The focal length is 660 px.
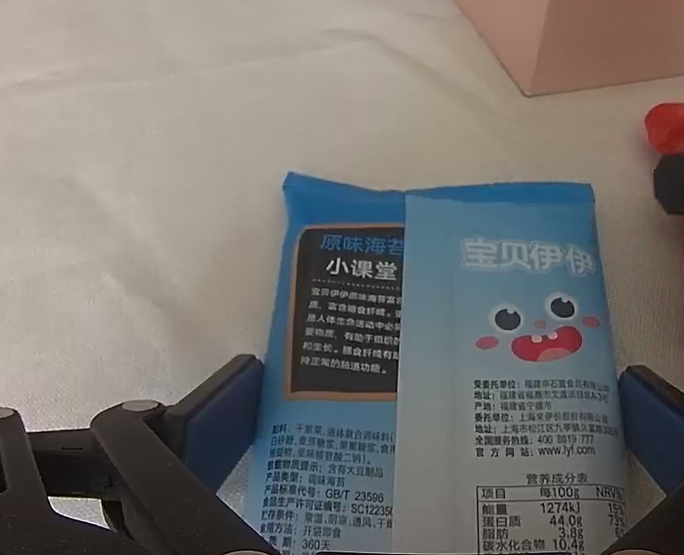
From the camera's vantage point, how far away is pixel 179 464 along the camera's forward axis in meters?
0.086

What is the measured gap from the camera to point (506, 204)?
174 mm

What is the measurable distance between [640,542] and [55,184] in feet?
0.660

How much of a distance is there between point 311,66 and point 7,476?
198 millimetres

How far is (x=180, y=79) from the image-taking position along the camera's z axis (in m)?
0.238

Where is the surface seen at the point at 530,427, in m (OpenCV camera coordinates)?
(0.039, 0.033, 0.135)

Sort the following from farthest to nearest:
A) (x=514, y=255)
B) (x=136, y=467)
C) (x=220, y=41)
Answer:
(x=220, y=41), (x=514, y=255), (x=136, y=467)

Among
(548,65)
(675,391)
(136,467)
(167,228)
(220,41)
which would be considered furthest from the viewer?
(220,41)

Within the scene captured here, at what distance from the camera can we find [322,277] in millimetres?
171

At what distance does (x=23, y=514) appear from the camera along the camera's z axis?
70mm

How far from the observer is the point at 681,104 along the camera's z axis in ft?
0.687

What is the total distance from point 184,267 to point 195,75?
9.1 cm

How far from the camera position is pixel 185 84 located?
23.6 cm

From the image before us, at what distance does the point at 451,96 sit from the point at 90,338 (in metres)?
0.147

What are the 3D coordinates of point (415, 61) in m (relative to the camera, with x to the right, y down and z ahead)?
(0.027, -0.082, 0.242)

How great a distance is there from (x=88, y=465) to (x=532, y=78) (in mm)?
194

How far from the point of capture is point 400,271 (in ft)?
0.552

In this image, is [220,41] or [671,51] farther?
[220,41]

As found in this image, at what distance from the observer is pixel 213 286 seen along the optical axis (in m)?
0.182

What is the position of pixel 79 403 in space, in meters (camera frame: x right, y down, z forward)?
(-0.068, 0.033, 0.160)

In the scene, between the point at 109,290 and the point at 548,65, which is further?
the point at 548,65

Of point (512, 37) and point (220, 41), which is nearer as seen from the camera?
point (512, 37)

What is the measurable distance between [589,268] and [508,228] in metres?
0.024
